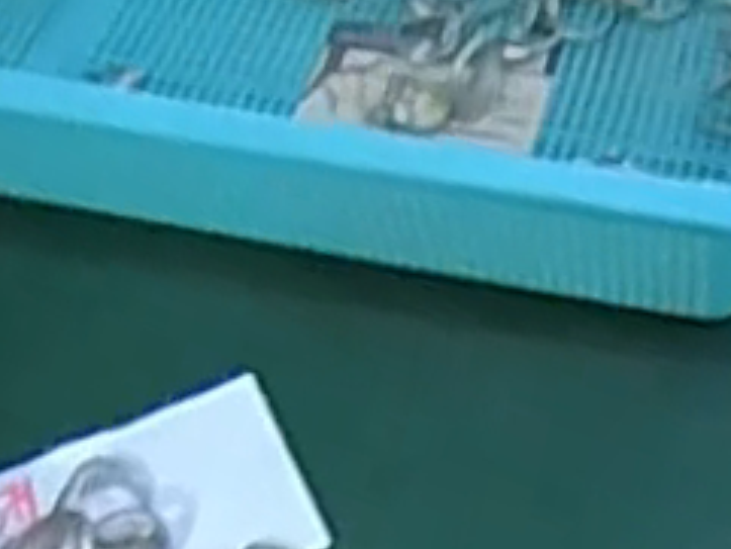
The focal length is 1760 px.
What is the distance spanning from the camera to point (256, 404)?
43.5 cm

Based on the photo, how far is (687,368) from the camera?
0.437 m

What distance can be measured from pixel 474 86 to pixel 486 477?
12.3cm

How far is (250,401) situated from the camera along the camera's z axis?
435 millimetres

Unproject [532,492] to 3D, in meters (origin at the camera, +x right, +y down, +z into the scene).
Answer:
(0.039, 0.051, 0.414)

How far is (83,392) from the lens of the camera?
0.454 m

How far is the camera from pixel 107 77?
1.608 feet

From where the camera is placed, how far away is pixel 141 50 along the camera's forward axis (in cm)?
50.6

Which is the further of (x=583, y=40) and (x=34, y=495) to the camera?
(x=583, y=40)

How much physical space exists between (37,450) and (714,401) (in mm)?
165

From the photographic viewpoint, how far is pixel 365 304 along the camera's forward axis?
1.496ft

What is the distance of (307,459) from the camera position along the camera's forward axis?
42.5 cm

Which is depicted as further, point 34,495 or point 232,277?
point 232,277

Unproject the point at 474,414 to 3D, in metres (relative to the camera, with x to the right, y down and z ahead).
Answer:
(0.027, 0.034, 0.431)

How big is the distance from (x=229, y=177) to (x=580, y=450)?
0.113 m

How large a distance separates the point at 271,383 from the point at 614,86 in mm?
133

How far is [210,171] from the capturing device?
0.452 m

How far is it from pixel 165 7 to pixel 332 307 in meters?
0.117

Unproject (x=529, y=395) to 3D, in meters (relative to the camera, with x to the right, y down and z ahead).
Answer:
(0.040, 0.030, 0.434)

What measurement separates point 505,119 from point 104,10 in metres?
0.121
